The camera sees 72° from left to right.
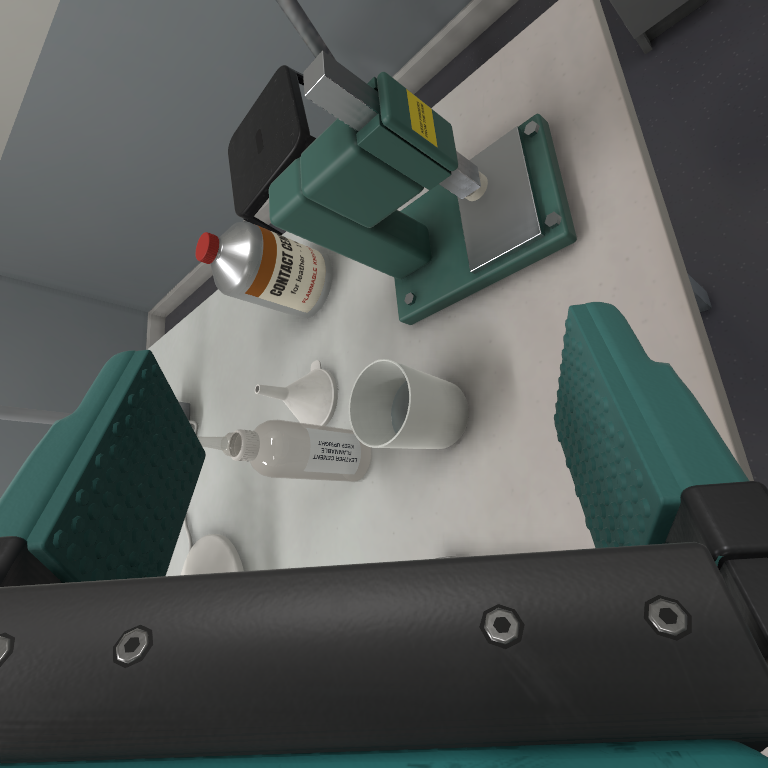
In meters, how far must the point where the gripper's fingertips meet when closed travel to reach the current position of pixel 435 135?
0.357

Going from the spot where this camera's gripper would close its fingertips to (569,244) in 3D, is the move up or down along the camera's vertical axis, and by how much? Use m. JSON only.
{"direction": "up", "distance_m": 0.128}

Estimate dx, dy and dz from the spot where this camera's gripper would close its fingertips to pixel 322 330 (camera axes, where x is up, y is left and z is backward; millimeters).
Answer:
(76, 82, -609)

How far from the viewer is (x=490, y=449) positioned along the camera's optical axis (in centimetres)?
50.9

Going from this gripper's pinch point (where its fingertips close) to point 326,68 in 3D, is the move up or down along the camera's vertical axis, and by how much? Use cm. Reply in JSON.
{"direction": "up", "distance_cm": 21.8}

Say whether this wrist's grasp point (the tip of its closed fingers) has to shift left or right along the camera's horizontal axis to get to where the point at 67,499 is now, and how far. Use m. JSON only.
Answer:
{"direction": "left", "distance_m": 0.050}

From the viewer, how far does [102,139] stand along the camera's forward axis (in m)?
1.946

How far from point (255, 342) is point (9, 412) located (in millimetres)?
389

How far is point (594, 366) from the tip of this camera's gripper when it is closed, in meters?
0.055

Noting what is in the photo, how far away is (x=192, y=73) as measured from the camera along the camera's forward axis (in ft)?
5.672

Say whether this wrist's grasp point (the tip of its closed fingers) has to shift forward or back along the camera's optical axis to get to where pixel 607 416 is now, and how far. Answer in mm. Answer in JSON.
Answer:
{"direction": "back", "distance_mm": 35}

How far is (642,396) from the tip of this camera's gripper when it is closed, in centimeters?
6.4

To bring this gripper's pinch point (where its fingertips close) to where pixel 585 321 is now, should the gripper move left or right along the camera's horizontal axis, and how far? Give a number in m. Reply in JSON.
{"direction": "right", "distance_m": 0.047}

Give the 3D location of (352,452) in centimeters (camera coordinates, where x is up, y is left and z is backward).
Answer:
(-7.8, 3.6, -59.9)

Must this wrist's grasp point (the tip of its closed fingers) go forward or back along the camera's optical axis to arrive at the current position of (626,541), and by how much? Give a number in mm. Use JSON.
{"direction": "back", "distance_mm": 39}

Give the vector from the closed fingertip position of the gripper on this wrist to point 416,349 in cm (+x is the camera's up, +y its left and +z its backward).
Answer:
(4.1, -4.2, -47.1)

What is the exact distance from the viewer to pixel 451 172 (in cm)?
46.0

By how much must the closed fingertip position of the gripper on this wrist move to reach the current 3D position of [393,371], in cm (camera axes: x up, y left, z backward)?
(1.4, -1.4, -39.6)

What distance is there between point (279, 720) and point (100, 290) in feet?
10.838

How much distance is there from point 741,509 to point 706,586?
1.8 cm
